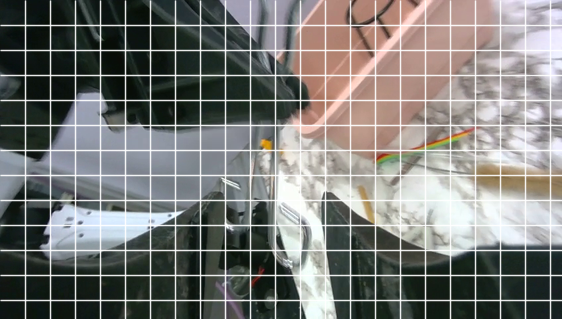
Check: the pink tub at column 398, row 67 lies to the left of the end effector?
no
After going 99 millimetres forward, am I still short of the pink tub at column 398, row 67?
yes
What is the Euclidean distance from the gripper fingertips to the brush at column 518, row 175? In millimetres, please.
Approximately 297 millimetres.
